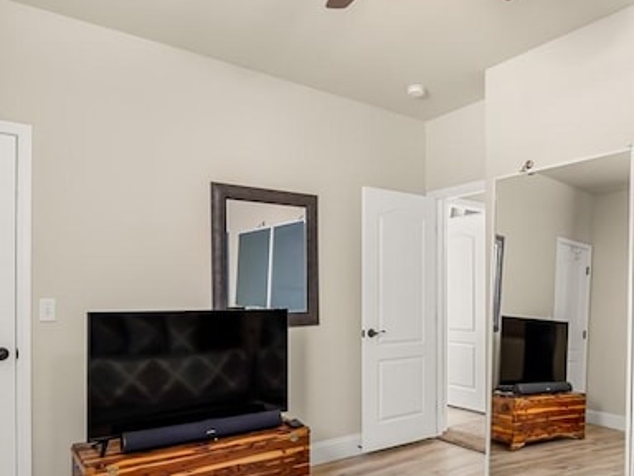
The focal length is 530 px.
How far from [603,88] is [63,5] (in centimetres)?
297

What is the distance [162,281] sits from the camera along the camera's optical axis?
3.41 meters

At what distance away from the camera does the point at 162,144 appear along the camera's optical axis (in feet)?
11.5

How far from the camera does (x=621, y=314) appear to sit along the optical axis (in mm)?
2670

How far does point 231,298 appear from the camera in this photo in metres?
3.60

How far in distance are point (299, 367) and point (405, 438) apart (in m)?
1.16

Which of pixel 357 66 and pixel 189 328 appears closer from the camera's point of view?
pixel 189 328

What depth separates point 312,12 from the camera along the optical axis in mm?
3086

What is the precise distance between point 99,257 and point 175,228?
0.47 meters

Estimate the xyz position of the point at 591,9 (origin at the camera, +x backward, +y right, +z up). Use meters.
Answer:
(-2.86, 1.49, 1.23)

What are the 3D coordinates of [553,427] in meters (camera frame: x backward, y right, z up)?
(-3.02, 1.45, -1.16)

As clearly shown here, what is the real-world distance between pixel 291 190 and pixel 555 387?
7.39ft

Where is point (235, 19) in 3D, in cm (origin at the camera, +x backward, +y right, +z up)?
(-321, -44, 121)

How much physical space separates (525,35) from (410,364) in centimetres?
256

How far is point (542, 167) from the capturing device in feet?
10.4

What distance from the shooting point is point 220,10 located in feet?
10.3

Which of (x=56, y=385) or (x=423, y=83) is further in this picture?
(x=423, y=83)

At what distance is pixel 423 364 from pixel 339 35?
2612 millimetres

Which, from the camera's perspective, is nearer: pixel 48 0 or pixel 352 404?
pixel 48 0

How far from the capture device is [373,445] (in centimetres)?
404

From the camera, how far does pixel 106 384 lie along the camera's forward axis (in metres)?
2.79
